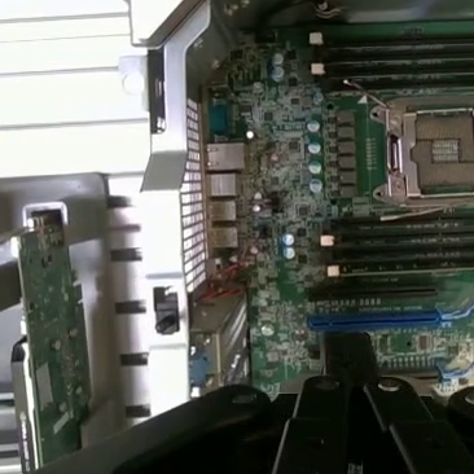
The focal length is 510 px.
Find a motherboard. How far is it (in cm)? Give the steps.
Pixel: (429, 185)
Opposite edges: (423, 23), (430, 387)
Apparent size = sqrt((430 - 423)**2 + (387 - 23)**2) = 364 px
Physical size ~ 25.4 cm
Depth = focal length * physical size / apparent size = 510 * 25.4 / 364 = 35.6 cm
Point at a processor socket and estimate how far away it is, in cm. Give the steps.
Pixel: (446, 140)
Opposite edges: (442, 97), (446, 206)
Apparent size = sqrt((446 - 442)**2 + (206 - 97)**2) = 109 px
Physical size ~ 7.5 cm
Depth = focal length * physical size / apparent size = 510 * 7.5 / 109 = 35.1 cm
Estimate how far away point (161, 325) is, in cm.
20.8
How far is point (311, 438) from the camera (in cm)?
9.0
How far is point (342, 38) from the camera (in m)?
0.353
